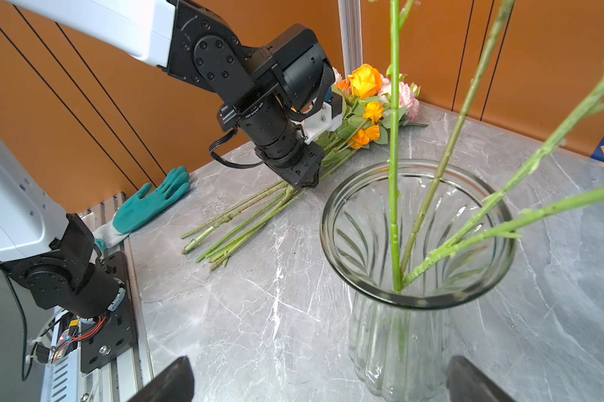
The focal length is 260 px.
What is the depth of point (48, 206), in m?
0.312
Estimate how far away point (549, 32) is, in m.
0.428
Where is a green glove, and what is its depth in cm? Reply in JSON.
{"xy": [143, 206], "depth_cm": 55.2}
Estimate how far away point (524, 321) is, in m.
0.296
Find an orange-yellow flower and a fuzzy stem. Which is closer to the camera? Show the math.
Orange-yellow flower: pixel (365, 80), depth ≈ 51.8 cm
Fuzzy stem: pixel (433, 183), depth ≈ 16.1 cm
Comparison: 16.1 < 51.8
Answer: fuzzy stem
